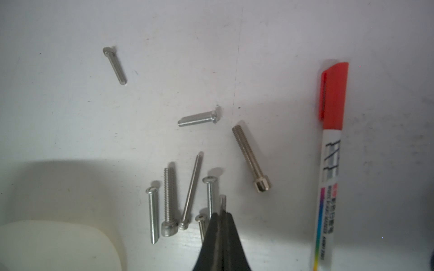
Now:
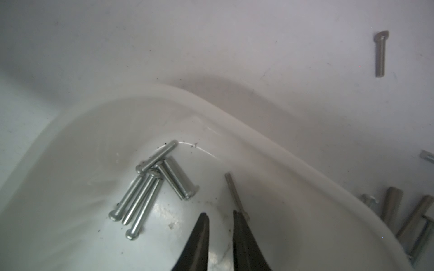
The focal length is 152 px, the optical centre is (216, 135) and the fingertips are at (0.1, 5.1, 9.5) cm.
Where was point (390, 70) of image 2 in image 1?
[131, 70]
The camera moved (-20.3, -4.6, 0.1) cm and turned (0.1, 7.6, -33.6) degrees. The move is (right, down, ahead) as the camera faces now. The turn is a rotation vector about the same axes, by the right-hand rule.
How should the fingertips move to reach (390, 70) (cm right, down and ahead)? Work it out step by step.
In image 1: (131, 70)
Lens distortion: small
Without the rotation = (131, 70) rotated by (-0.1, -7.6, 33.6) degrees = (159, 22)
Shift in x = 159 - 390 = -231 px
Pixels from centre = 159 - 216 = -57 px
Depth = (focal length * move right - pixels from centre * move ahead) / shift = (152 * (-20.3) - (-57) * 0.1) / (-231) = (-3085.6 - (-5.7)) / (-231) = -3079.9 / (-231) = 13.3 cm
Right of the camera ≈ 15.2 cm
Down from the camera ≈ -5.3 cm
From the fingertips = (right, down, depth) - fingertips = (15.2, -5.3, 13.3) - (0.1, 5.1, 9.5) = (15.1, -10.4, 3.8) cm
Between the fingers? no
